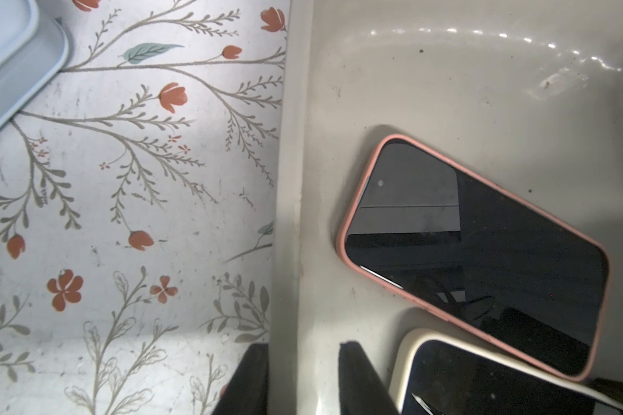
From where the picture was taken, the pink-cased phone is about 14.2 centimetres away.
Edge to edge, the pink-cased phone spans 6.8 centimetres.
Lengthwise, the pink-cased phone comes in at around 14.2 centimetres.
